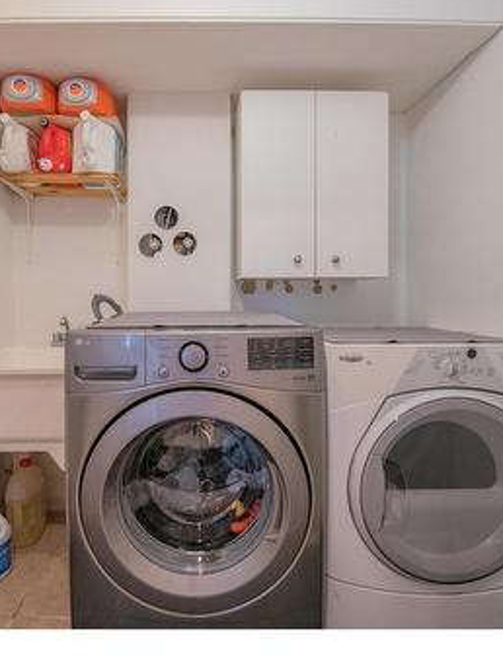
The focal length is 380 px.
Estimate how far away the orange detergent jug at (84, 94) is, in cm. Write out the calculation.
Endpoints: (57, 95), (116, 97)
True size ≈ 23.8 cm
Apparent size = sqrt((116 - 57)^2 + (97 - 95)^2) = 59 px
Distance = focal length * true size / apparent size = 380 * 23.8 / 59 = 153.3 cm
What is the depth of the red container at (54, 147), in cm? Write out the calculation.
Endpoints: (54, 122), (54, 173)
True size ≈ 20.8 cm
Apparent size = 173 - 122 = 51 px
Distance = focal length * true size / apparent size = 380 * 20.8 / 51 = 155.0 cm
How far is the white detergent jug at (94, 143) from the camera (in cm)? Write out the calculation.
Endpoints: (87, 111), (87, 174)
True size ≈ 25.2 cm
Apparent size = 174 - 111 = 63 px
Distance = focal length * true size / apparent size = 380 * 25.2 / 63 = 152.0 cm
